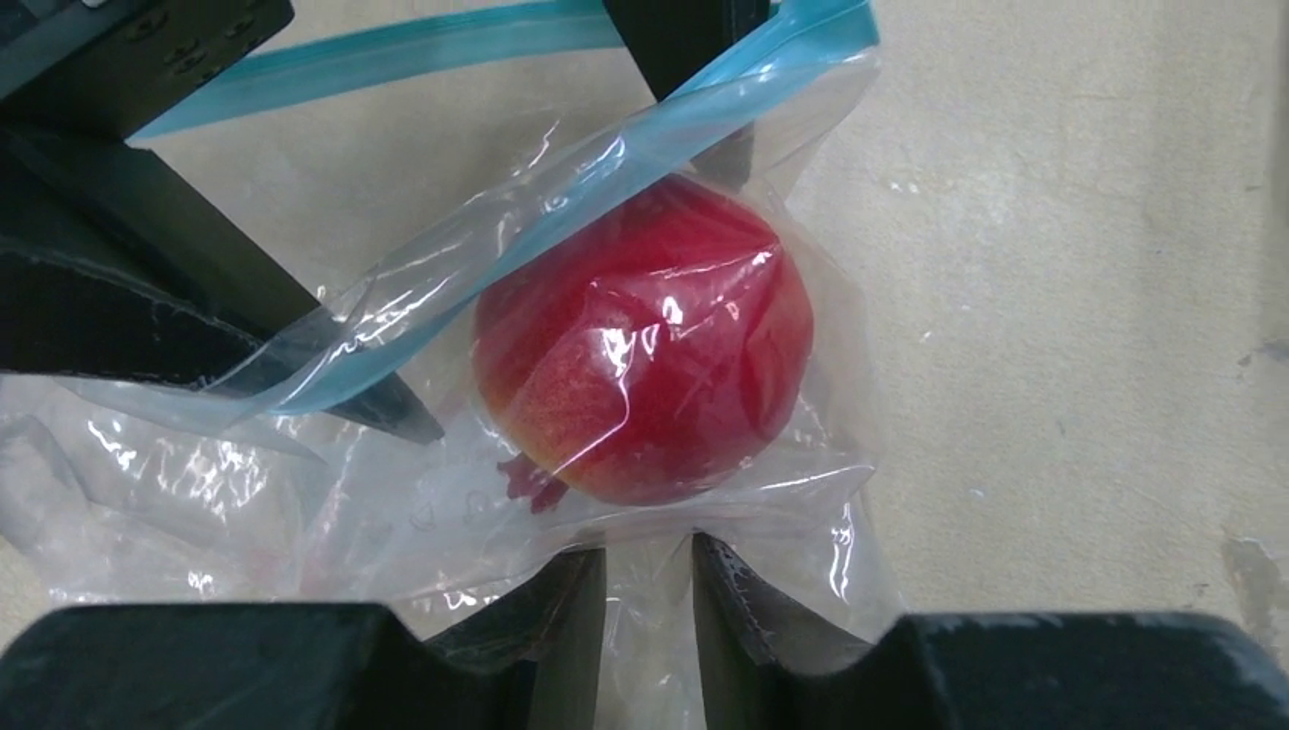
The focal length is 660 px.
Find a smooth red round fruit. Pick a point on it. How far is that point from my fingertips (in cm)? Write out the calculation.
Where the fingertips would meet: at (645, 536), depth ≈ 14.6 cm
Smooth red round fruit: at (646, 330), depth ≈ 11.3 cm
Forward = object depth - fingertip depth = 11.3 - 14.6 = -3.3 cm
Right of the fingertips ≈ 0.1 cm
Down from the fingertips ≈ -4.3 cm
Straight-line distance = sqrt(forward^2 + right^2 + down^2) = sqrt((-3.3)^2 + 0.1^2 + (-4.3)^2) = 5.4 cm
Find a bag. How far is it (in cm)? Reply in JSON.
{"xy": [207, 495], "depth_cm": 19.0}
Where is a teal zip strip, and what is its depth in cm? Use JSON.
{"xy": [288, 76], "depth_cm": 20.6}
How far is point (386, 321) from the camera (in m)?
0.106
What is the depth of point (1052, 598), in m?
0.179
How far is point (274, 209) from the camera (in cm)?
20.4
